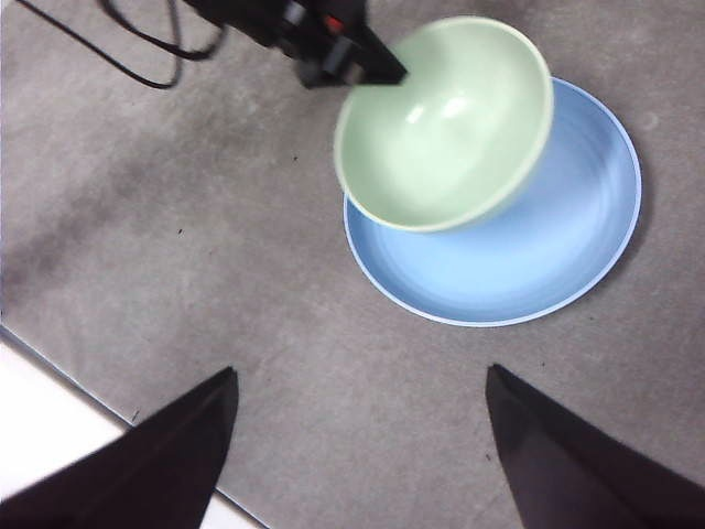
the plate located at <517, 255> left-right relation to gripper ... Right
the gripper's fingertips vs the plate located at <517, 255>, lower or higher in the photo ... Lower
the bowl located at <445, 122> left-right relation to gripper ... Right
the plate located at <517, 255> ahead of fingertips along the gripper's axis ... 0.219 m
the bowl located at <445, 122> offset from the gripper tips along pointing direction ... 0.257 m
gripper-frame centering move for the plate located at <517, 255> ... 0.107 m right, then 0.047 m down
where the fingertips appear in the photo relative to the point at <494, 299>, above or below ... Below
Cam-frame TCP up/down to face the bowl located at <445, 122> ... Up
